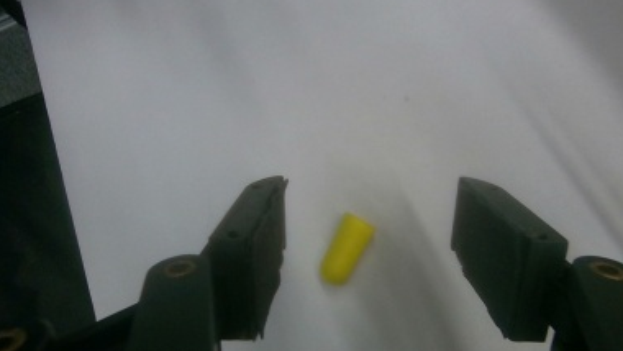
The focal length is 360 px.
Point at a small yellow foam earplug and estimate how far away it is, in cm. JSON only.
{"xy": [345, 248], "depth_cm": 12.1}
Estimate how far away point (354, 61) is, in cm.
15.3
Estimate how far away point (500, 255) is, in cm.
7.7
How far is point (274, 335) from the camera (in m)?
0.125
